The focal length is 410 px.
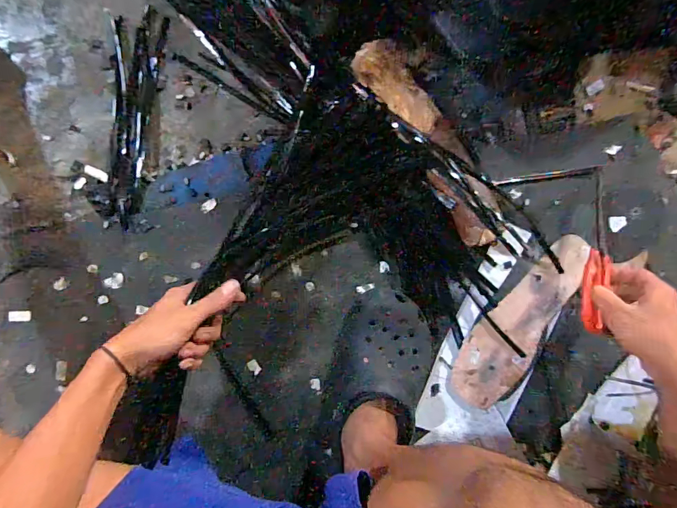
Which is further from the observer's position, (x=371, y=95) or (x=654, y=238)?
(x=654, y=238)

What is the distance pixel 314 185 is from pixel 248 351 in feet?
0.742

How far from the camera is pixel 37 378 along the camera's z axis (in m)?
0.501

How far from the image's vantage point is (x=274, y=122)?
0.511m

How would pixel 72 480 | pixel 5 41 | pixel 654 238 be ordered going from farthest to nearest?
pixel 654 238, pixel 5 41, pixel 72 480

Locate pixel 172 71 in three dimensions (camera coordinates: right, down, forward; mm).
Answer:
(-203, -222, 510)

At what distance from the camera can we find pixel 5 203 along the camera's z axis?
50.0 centimetres

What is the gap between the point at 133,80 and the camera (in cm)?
50.4

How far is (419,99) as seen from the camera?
19.00 inches

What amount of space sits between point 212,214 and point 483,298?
0.361 metres

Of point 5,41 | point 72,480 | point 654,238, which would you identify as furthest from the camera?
point 654,238

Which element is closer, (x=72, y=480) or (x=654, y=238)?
(x=72, y=480)

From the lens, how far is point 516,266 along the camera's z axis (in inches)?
20.83

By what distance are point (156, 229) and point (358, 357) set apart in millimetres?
305

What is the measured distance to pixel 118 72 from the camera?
1.638 feet

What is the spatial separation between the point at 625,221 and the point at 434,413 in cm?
36.2

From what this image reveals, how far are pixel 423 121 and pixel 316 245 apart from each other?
0.646 feet

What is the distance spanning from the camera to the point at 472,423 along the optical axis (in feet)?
1.813

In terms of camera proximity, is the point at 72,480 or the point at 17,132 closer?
the point at 72,480

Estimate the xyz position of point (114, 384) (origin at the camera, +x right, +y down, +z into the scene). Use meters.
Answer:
(-0.202, 0.118, 0.364)

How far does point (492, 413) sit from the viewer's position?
1.809ft

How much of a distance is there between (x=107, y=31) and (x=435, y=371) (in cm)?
58.1

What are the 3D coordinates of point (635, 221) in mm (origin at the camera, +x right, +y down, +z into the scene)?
(403, -44, 565)
